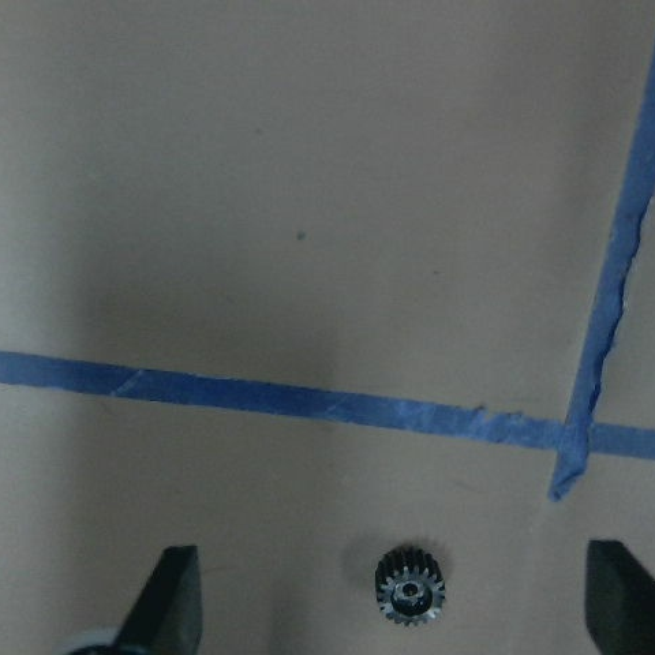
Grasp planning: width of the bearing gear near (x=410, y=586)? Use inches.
The estimated width of the bearing gear near (x=410, y=586) is 0.8 in.
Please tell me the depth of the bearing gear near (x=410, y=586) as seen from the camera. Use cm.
From the lens, the bearing gear near (x=410, y=586) is about 20.2 cm away.
